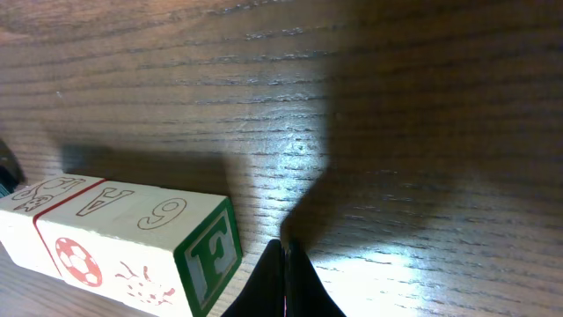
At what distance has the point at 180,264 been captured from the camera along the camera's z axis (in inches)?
3.04

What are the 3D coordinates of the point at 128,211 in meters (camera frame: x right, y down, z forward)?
(-0.050, 0.018, 0.094)

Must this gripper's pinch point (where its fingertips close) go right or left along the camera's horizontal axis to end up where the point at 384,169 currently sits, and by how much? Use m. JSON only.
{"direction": "right", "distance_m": 0.028}

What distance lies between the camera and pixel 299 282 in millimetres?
67

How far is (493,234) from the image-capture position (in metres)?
0.071

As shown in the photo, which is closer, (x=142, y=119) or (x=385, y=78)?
(x=385, y=78)

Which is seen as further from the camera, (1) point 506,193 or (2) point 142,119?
(2) point 142,119

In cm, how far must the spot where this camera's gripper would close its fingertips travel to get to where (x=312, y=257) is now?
1.2

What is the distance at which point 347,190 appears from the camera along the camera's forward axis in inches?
3.20

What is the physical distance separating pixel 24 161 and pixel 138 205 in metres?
0.089

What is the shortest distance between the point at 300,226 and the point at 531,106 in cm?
6.5

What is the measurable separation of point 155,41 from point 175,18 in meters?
0.011

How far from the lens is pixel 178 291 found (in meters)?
0.079

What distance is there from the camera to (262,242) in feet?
0.333

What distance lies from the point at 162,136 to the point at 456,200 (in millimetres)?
91

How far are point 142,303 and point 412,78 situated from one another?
10.0 cm

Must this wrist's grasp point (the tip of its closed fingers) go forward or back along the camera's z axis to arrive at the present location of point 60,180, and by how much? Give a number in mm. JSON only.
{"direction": "forward", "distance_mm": 25}

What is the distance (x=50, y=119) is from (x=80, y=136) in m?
0.017

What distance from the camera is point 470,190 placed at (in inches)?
2.71

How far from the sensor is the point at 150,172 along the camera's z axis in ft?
0.354

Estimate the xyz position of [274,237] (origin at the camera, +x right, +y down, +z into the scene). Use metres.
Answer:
(-0.002, 0.028, 0.098)

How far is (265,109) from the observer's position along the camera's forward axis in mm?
80

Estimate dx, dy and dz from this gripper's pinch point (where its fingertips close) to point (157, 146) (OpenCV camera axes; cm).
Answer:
(-4.3, -3.9, 0.7)

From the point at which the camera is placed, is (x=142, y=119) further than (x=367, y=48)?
Yes

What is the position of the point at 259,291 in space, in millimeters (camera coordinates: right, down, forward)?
(-4, 30, 63)
